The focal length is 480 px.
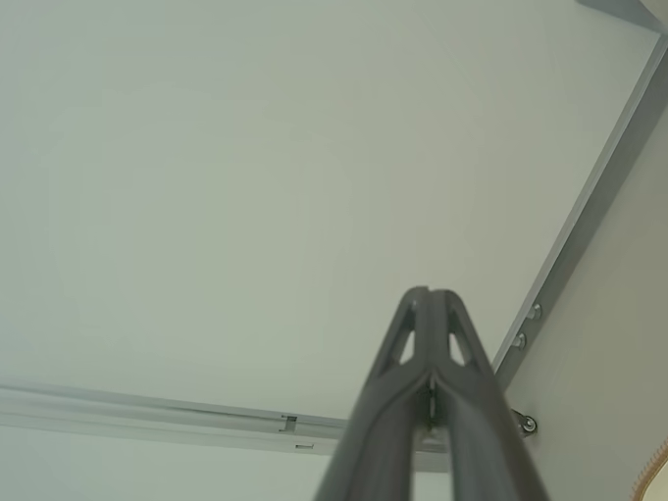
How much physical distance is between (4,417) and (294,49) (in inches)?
34.95

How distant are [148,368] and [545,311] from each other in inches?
32.83

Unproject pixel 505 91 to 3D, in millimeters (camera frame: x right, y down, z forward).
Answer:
(259, -242, 702)

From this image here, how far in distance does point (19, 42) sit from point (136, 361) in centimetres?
60.2

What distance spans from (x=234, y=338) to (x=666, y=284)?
780mm

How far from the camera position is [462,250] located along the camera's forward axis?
2.815 ft

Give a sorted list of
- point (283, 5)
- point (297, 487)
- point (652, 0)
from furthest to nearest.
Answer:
point (297, 487)
point (283, 5)
point (652, 0)

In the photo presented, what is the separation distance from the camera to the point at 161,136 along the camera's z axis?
2.566 ft

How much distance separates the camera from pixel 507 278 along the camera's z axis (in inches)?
34.91

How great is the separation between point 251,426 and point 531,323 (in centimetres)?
66.0

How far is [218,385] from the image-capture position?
42.24 inches

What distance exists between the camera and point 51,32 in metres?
0.712

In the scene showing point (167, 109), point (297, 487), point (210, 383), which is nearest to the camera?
point (167, 109)

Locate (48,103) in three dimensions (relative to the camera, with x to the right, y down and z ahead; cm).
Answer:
(-40.8, -21.2, 76.5)

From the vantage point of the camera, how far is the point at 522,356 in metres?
1.023

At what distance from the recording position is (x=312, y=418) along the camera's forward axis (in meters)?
1.117

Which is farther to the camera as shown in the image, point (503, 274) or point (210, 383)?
point (210, 383)

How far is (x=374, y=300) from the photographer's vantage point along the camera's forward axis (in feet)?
3.050

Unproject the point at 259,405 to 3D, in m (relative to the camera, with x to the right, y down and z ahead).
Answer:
(-0.163, 0.347, 1.105)

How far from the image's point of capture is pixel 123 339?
101.2 cm

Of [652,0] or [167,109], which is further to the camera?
[167,109]

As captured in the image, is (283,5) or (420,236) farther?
(420,236)

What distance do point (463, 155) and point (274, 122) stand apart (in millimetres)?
300
